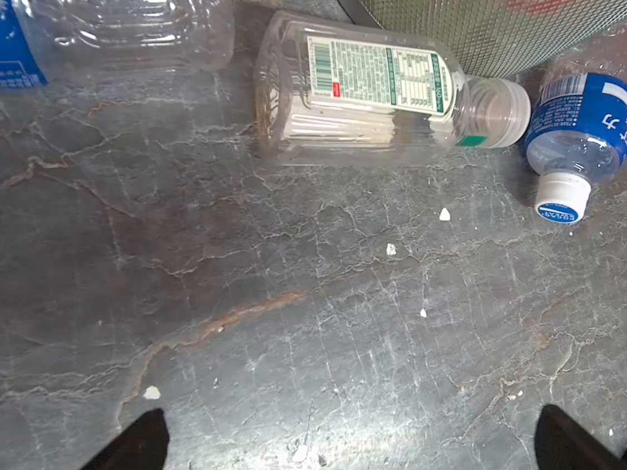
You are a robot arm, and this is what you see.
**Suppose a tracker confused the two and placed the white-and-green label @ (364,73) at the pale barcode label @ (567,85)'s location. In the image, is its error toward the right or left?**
Right.

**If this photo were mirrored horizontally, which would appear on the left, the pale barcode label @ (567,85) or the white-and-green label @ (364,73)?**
The pale barcode label.

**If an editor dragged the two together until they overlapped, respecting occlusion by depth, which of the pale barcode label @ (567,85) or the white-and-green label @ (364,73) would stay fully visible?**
The white-and-green label.

